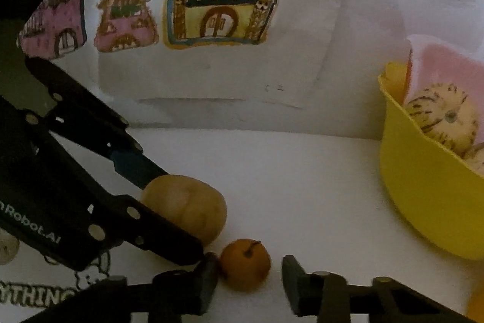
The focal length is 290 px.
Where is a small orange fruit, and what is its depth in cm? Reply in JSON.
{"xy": [245, 264], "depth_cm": 15.0}
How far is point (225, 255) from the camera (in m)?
0.155
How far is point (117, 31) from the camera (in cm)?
16.8
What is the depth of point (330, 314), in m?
0.069
